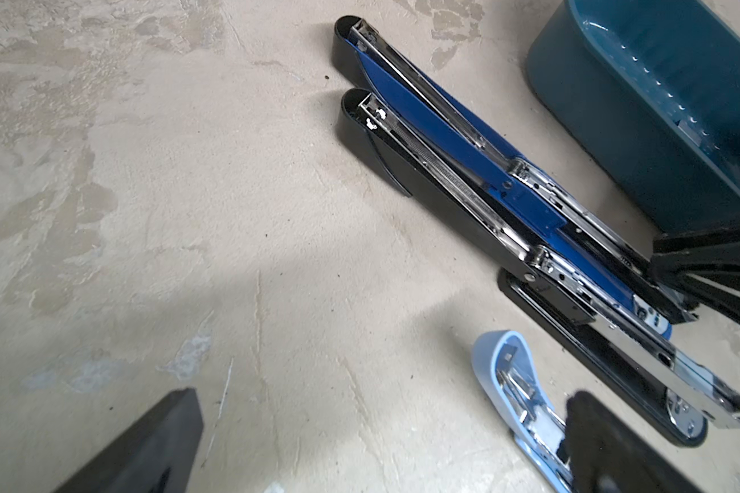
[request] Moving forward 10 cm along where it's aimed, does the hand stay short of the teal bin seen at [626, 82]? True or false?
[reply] true
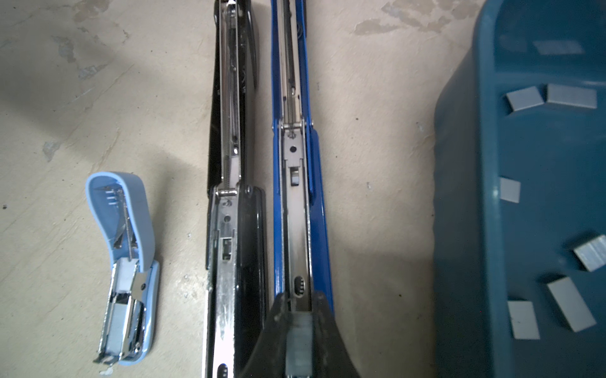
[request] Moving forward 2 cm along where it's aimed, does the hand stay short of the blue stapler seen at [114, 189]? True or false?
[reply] true
